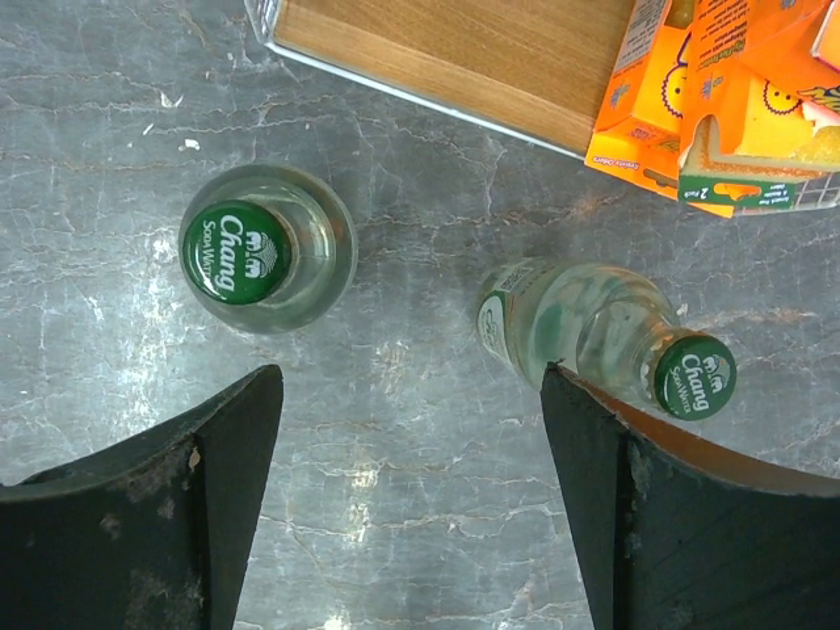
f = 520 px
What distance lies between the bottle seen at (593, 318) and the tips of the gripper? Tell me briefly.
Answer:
That's about 7.9 cm.
